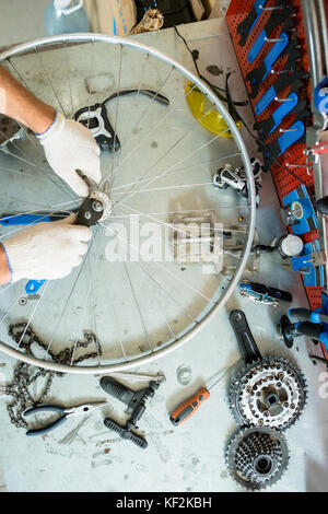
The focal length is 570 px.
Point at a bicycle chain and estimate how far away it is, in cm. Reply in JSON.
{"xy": [28, 380], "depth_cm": 113.5}
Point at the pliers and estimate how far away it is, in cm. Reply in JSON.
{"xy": [63, 415], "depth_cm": 112.4}
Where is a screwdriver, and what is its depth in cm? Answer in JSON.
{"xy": [199, 397], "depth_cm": 112.6}
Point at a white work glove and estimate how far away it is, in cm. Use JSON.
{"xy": [72, 153], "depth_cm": 103.0}
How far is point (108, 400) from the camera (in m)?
1.139
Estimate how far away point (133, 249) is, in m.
1.170
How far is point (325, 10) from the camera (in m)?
0.914
